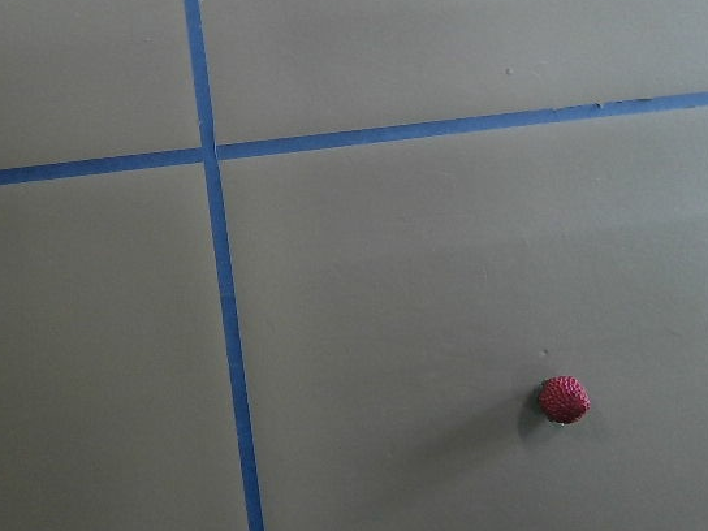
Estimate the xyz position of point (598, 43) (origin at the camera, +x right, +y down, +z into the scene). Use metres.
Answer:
(0.165, -0.151, 0.411)

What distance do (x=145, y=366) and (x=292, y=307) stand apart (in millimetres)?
100

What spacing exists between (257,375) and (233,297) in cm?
5.3

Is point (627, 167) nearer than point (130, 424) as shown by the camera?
No

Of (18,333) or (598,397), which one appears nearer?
(18,333)

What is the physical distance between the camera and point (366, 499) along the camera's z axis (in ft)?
1.302

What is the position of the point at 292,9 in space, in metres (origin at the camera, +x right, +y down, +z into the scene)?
(-0.041, -0.168, 0.394)

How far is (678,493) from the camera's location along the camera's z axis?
1.359 feet

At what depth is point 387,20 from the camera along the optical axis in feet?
1.309

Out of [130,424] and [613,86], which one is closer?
[130,424]

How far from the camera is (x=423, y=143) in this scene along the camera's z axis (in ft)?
1.316

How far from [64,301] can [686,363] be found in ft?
1.354

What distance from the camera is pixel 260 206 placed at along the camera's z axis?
15.43 inches

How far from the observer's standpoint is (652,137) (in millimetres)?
414

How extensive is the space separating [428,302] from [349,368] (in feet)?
0.223

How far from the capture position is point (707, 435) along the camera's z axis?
41.6 centimetres

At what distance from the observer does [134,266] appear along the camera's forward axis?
385 mm

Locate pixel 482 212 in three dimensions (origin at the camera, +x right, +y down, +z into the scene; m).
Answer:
(0.085, -0.035, 0.404)

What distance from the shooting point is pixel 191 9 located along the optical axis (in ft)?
1.274

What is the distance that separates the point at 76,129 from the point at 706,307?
17.09 inches

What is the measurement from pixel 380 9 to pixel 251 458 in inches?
12.03
